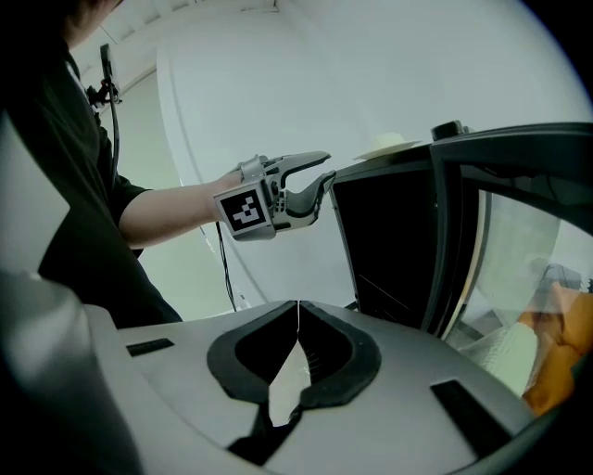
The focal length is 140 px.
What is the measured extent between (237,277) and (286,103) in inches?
41.00

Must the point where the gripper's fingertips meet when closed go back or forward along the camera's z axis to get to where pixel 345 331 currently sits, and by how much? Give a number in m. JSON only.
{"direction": "back", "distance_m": 0.045}

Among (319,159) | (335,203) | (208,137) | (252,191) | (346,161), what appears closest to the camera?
(252,191)

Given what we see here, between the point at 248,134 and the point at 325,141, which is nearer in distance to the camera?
the point at 248,134

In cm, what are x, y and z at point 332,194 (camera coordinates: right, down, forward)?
(10.6, -12.5, 43.1)

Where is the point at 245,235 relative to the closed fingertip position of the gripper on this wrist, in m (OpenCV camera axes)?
(-0.060, -0.051, 0.062)

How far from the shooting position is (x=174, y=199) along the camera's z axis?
166mm

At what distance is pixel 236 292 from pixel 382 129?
124.3 cm

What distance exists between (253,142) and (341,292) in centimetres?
111.2

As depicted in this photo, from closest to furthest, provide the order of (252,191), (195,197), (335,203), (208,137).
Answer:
1. (252,191)
2. (195,197)
3. (335,203)
4. (208,137)

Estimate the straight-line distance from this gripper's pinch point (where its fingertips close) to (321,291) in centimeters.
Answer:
90.8

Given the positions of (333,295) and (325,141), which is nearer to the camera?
(325,141)

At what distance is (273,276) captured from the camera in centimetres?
82.8

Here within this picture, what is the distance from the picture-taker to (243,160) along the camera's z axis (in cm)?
64.3

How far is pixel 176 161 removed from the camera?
559 mm

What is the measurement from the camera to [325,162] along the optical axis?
28.78 inches

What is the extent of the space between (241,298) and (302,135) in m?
1.04

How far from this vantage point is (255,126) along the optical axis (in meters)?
0.61

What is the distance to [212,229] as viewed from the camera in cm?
68.0

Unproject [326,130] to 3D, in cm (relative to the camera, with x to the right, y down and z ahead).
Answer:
(15.7, -58.8, 68.5)

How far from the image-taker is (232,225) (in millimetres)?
158

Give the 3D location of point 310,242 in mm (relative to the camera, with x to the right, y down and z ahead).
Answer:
(71, 52, 824)

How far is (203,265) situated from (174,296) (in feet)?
1.29

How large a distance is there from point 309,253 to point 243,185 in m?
0.73

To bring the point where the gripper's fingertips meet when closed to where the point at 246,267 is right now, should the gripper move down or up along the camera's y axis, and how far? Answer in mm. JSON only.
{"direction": "down", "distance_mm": 145}

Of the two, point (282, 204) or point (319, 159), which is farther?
point (319, 159)

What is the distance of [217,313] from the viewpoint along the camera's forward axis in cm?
85.6
